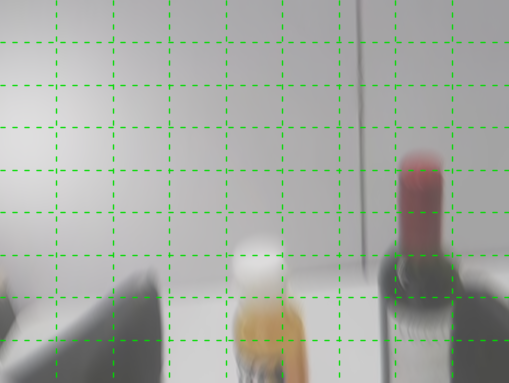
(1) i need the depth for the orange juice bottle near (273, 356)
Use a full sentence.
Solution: Along the camera's viewing axis, the orange juice bottle near (273, 356) is 38.1 cm out.
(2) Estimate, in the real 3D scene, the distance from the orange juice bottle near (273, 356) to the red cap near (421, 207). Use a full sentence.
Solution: Measured point to point, the orange juice bottle near (273, 356) and the red cap near (421, 207) are 13.9 cm apart.
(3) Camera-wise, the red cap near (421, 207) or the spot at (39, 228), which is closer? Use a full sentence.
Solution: Between the red cap near (421, 207) and the spot at (39, 228), the lens is nearest to the red cap near (421, 207).
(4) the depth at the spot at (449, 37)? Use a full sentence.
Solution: The spot at (449, 37) sits 53.6 cm from the camera.
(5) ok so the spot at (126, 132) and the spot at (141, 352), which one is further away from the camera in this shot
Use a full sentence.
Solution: Of the spot at (126, 132) and the spot at (141, 352), the more distant from the viewpoint is the spot at (126, 132).
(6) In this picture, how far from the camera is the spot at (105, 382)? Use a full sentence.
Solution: The spot at (105, 382) is at a depth of 9.3 cm.
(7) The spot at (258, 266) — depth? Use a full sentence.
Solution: The photo places the spot at (258, 266) at a depth of 36.9 cm.
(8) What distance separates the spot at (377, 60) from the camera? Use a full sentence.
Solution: Measured from the camera, the spot at (377, 60) is 54.6 cm away.
